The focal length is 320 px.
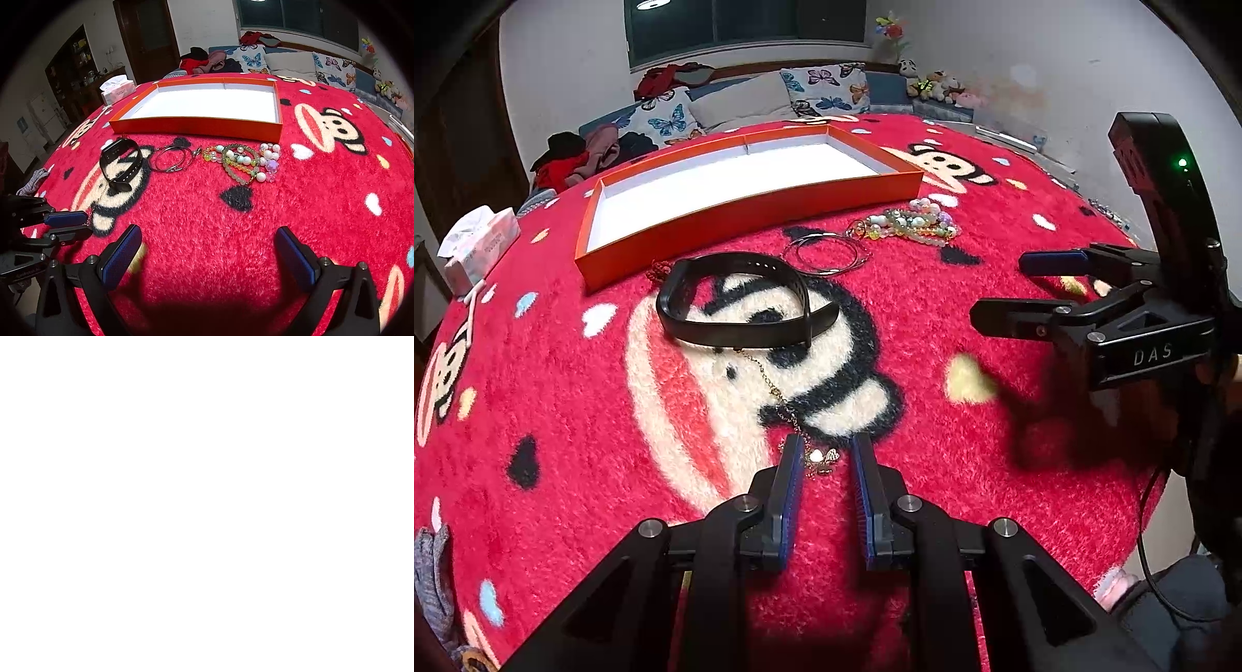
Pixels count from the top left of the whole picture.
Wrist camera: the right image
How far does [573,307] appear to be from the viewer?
0.572ft

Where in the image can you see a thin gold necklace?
[771, 389]

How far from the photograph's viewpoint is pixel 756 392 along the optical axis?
0.468ft

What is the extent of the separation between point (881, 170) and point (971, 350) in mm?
243

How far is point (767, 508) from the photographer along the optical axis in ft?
0.25

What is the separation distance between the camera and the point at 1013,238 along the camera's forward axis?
0.784 feet

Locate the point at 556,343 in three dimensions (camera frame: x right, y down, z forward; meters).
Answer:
(-0.182, -0.011, 0.155)

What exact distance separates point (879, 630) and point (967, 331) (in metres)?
0.16

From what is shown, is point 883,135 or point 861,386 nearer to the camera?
point 861,386

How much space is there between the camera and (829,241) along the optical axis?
217 millimetres

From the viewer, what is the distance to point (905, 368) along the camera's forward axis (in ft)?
0.50

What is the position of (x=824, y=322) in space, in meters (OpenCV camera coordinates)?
(-0.002, -0.019, 0.161)

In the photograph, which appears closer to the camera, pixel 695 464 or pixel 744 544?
pixel 744 544

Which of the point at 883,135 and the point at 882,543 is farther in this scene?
the point at 883,135

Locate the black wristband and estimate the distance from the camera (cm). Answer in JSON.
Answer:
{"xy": [735, 305], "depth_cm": 17.4}

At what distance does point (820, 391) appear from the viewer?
0.471 feet

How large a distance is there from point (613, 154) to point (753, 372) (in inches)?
62.28

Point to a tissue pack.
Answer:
[478, 245]

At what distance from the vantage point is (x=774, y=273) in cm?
18.5

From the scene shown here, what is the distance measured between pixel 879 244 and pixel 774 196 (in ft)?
0.28
